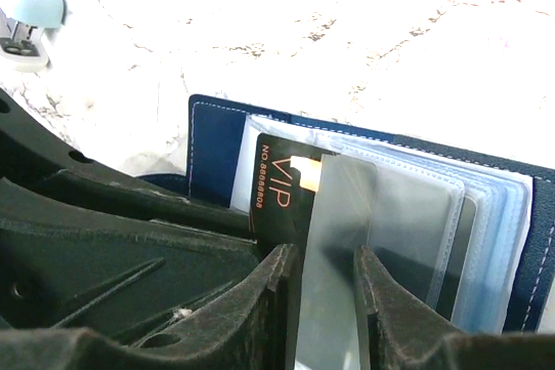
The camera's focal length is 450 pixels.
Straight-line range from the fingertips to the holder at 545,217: 0.069m.
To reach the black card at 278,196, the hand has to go left.
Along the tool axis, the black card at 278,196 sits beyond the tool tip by 0.029m.
